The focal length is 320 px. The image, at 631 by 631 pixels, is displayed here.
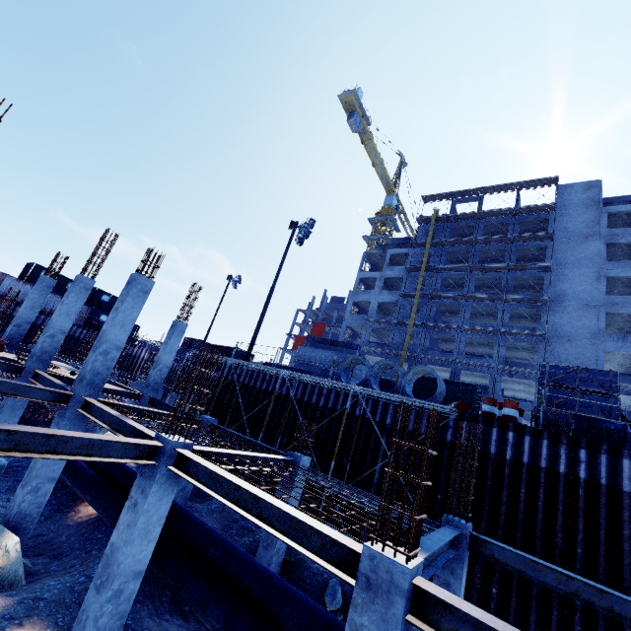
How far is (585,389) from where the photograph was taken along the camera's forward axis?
38.0ft

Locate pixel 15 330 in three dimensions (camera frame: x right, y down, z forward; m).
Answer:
(-14.84, 0.76, 15.59)

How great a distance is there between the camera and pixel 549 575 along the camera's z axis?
262 inches

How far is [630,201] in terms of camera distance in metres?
37.5

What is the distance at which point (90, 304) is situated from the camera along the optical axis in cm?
3934

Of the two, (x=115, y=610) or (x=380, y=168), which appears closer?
(x=115, y=610)

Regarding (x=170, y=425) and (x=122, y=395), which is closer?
(x=170, y=425)

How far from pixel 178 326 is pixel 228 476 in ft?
43.2

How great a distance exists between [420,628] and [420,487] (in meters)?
1.38

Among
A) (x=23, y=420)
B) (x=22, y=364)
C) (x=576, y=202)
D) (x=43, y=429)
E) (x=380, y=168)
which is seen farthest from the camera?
(x=380, y=168)

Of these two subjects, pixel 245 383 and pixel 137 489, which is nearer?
pixel 137 489

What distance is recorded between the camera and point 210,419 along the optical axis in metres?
13.3

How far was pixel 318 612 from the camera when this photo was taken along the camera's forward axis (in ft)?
20.2

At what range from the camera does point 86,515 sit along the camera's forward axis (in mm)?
11828

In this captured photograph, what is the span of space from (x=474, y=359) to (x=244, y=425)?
91.8 ft

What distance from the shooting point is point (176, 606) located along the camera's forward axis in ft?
26.3

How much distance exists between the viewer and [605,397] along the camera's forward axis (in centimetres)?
1116

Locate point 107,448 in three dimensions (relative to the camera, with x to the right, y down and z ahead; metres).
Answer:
(-3.82, 2.44, 5.80)

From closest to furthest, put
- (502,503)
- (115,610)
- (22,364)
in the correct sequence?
1. (115,610)
2. (502,503)
3. (22,364)

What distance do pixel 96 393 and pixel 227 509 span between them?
24.5 ft

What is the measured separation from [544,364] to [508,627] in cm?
1167

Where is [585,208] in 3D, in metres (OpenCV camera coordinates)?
(30.61, -12.14, 35.81)

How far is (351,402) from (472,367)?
25.3 meters
